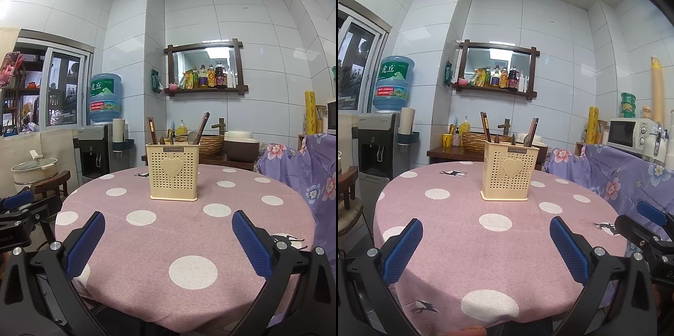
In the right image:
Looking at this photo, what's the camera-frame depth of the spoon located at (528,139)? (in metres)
0.454
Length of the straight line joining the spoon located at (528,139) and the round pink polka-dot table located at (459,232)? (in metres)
0.326
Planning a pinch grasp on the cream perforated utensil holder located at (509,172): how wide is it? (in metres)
0.135
